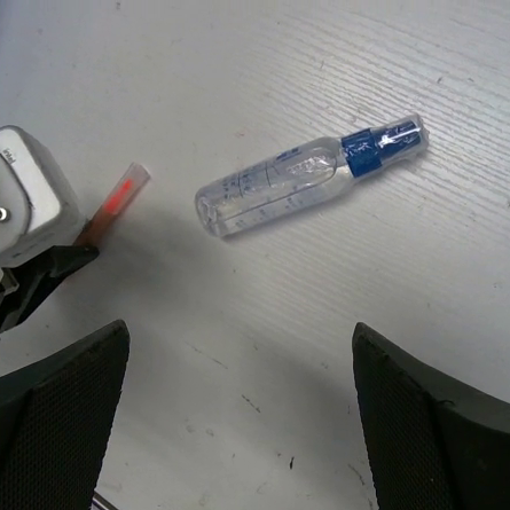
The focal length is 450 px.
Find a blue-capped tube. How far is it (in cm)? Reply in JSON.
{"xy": [310, 174], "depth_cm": 24.3}
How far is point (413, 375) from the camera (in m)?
0.10
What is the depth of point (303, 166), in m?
0.24
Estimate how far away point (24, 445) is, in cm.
8.3
